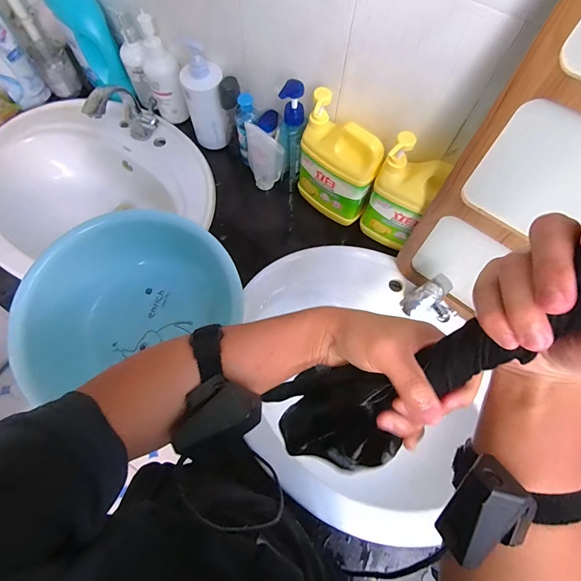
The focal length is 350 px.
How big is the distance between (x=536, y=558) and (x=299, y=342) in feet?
0.711

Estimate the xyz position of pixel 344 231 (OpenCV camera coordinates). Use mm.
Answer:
(116, -129, 751)

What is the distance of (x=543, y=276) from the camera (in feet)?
0.588

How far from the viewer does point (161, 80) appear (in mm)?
717

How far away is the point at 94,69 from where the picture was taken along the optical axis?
0.762m

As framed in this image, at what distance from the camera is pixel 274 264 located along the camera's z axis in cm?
67.1

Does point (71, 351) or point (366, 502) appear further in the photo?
point (71, 351)

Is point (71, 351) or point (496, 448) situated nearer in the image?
point (496, 448)

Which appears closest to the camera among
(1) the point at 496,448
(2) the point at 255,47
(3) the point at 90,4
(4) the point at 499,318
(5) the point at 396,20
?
(4) the point at 499,318

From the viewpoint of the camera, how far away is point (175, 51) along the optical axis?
2.277 ft

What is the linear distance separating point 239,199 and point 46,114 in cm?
49.1

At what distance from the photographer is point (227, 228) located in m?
0.726

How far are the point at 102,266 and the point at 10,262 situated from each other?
25.2 cm

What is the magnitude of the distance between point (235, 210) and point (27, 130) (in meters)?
0.513

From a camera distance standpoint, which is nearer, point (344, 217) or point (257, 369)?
point (257, 369)

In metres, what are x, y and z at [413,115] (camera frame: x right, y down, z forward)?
(0.196, -0.280, 0.547)

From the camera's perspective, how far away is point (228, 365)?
295 millimetres

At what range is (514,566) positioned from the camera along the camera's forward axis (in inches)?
9.77

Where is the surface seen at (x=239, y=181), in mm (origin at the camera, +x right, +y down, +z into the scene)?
(-116, -247, 784)

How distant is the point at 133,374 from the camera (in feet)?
0.966

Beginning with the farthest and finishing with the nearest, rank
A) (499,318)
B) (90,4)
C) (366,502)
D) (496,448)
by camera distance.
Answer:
1. (90,4)
2. (366,502)
3. (496,448)
4. (499,318)

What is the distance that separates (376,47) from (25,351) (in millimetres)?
709

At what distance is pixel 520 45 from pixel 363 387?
0.415 m
